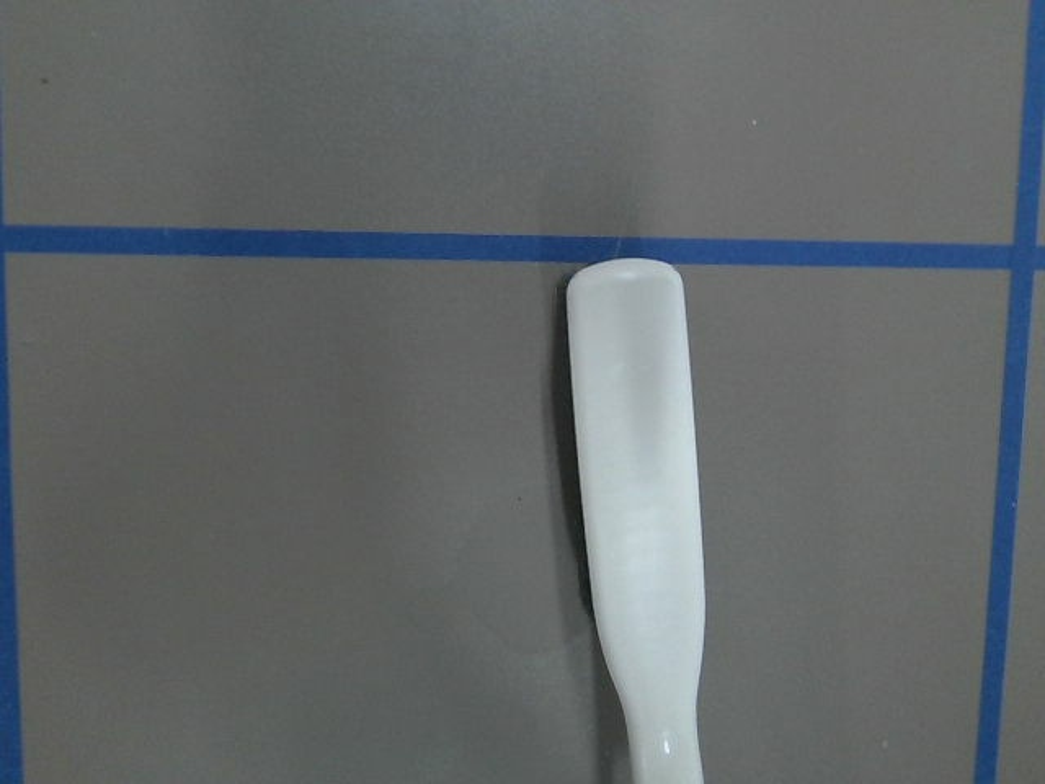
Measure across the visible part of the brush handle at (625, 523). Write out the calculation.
Actual size ≈ 4.3 cm
Opposite edges: (585, 527), (698, 518)
Size in pixels = √((698 - 585)² + (527 - 518)²) = 113 px
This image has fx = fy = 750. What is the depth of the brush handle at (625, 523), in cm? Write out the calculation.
Depth = focal length × actual size / size in pixels = 750 × 4.3 / 113 = 28.5 cm
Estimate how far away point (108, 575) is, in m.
0.291
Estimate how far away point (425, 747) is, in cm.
30.7
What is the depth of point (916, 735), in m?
0.324
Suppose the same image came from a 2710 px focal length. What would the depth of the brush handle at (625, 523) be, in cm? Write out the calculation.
Depth = focal length × actual size / size in pixels = 2710 × 4.3 / 113 = 103.1 cm
